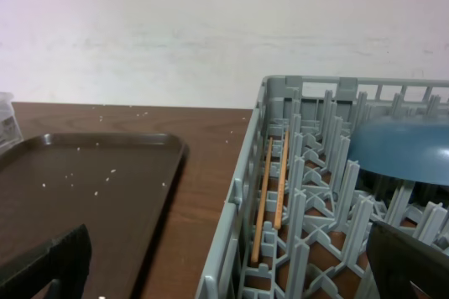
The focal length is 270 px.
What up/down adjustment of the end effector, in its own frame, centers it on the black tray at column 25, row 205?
down by 5.9 inches
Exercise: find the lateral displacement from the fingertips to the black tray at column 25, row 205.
left by 10.8 inches
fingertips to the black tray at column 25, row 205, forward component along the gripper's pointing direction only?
8.7 inches
